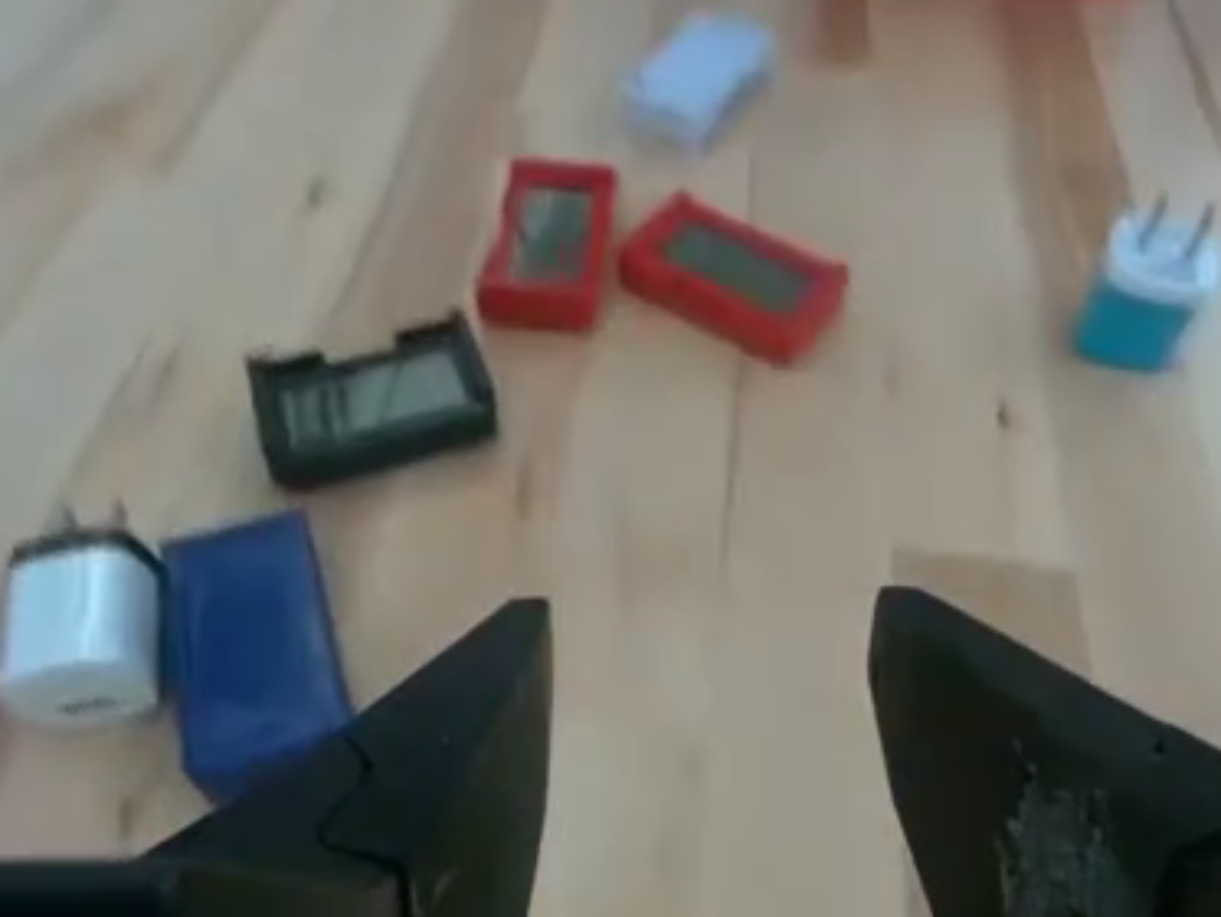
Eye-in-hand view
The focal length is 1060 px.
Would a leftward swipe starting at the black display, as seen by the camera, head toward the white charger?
Yes
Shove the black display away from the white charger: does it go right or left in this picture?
Right
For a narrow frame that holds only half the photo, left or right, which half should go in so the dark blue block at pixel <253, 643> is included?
Left
